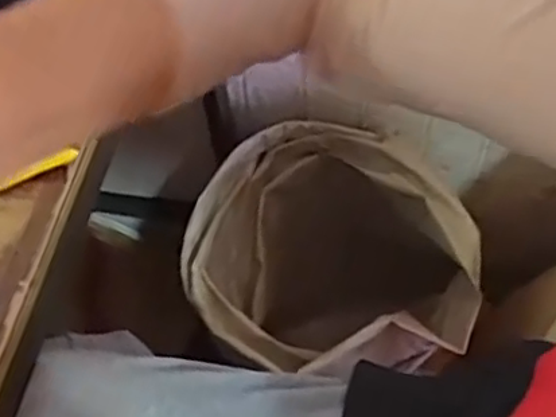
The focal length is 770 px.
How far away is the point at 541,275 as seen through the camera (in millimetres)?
1090

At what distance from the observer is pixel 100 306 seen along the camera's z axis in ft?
4.309

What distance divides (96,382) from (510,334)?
2.648 ft

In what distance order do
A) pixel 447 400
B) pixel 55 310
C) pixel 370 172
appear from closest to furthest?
pixel 447 400, pixel 370 172, pixel 55 310

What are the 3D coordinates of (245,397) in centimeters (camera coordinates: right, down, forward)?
(-2.3, 13.3, 54.3)

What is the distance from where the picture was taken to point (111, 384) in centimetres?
52.1

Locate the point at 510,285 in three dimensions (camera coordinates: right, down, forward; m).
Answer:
(0.352, 0.117, 1.173)

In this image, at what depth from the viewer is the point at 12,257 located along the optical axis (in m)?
0.509

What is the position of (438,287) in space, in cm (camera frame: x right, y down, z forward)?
(22.5, 11.1, 109.0)

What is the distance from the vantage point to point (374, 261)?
1.037 m

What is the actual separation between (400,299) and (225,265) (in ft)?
1.007

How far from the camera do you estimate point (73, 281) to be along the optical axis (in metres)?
1.275

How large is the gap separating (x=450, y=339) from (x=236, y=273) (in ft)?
0.880

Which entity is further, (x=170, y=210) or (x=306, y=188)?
(x=170, y=210)

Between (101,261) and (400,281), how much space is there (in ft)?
1.640

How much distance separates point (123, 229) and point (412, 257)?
18.91 inches

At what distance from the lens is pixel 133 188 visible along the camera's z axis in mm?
1173

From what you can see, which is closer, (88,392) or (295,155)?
(88,392)

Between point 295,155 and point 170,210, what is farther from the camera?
point 170,210

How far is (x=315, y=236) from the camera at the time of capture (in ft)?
3.223

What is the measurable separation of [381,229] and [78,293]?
1.882 feet

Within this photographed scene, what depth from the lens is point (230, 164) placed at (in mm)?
920

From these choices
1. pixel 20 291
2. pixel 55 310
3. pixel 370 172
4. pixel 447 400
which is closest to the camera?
pixel 20 291
